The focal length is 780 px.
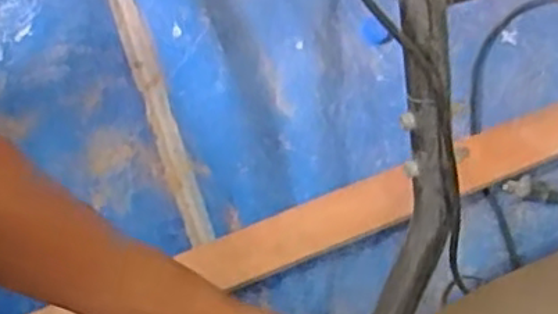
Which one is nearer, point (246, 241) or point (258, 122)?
point (246, 241)

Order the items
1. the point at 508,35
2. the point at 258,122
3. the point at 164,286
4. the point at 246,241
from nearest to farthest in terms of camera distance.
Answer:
the point at 164,286, the point at 246,241, the point at 258,122, the point at 508,35

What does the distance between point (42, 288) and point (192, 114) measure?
37.8 centimetres

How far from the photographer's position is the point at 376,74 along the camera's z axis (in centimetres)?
88.3

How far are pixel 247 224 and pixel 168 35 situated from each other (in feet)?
0.778

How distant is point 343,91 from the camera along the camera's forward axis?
88.4 centimetres

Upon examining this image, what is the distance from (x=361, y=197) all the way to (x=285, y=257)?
105 mm

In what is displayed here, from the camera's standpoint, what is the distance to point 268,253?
0.734 meters

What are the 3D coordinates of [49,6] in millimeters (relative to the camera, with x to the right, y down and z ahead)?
(-261, -171, 864)

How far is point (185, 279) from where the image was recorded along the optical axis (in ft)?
1.679

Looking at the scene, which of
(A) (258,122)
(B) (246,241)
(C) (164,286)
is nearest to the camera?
(C) (164,286)

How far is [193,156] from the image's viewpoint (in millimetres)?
807

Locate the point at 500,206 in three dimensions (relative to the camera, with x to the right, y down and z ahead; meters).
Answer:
(0.221, 0.050, 0.816)

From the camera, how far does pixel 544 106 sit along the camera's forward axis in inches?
33.93

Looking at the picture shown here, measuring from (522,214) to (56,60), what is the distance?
0.512m

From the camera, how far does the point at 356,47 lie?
897mm

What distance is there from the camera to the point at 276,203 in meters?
0.785

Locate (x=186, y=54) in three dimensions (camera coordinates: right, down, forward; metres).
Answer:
(-0.102, -0.112, 0.851)

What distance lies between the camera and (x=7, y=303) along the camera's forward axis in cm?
69.5

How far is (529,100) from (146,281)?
535mm

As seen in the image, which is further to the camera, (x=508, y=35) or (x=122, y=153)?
(x=508, y=35)

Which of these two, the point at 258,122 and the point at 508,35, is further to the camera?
the point at 508,35

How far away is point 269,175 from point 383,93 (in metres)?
0.167
